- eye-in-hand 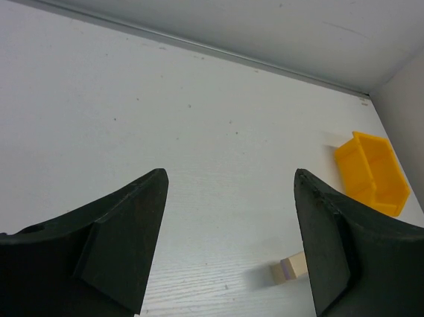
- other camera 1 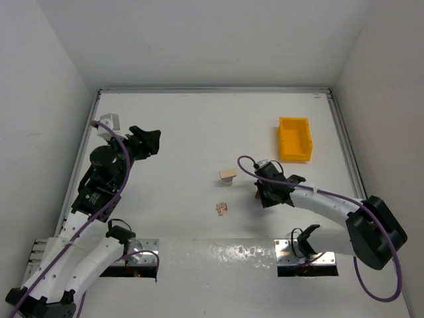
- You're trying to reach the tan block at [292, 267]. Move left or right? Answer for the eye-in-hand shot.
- right
